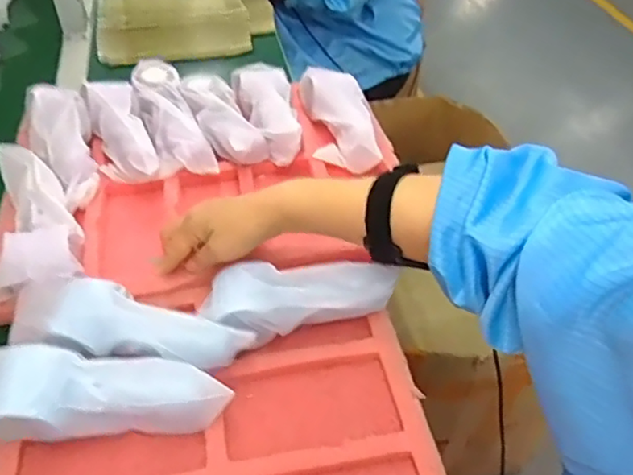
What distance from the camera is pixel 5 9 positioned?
1.001m

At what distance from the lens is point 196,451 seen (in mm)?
454

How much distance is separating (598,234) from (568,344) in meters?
0.066

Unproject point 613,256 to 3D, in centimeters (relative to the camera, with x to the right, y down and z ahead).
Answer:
(16.1, 1.0, 32.0)

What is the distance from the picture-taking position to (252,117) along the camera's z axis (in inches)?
28.70

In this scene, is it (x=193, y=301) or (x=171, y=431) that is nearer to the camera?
(x=171, y=431)

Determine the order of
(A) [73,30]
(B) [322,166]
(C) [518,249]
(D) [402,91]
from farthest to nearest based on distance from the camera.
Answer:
1. (D) [402,91]
2. (A) [73,30]
3. (B) [322,166]
4. (C) [518,249]

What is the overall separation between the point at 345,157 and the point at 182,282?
239 millimetres

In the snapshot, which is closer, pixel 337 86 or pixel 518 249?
pixel 518 249

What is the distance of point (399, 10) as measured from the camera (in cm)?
123.8

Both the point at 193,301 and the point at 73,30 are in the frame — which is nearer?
the point at 193,301

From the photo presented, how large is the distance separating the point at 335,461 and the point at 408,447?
0.190ft

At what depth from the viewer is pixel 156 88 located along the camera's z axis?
2.335 ft

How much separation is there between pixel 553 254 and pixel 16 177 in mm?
517

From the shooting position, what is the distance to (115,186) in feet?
2.178

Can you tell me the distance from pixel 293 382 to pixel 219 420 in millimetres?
75

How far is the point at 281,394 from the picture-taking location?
0.497 m

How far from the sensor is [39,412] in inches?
16.72

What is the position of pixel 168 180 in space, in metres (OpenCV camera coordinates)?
(-0.167, -0.064, 0.669)

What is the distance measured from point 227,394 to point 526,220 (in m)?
0.254

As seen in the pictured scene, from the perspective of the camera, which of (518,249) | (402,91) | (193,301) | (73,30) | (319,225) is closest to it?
(518,249)

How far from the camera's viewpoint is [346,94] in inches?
29.05

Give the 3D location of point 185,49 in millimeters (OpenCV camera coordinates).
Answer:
(-208, -299, 941)
